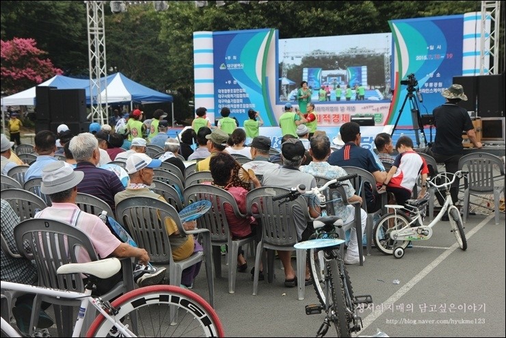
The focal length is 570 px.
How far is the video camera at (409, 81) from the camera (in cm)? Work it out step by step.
Opposite edges: (400, 82), (418, 82)
Physical span ~ 34.2 cm
Span in the image = 418 - 400 = 18 px
Depth = focal length * physical span / span in the image = 570 * 34.2 / 18 = 1083.0 cm
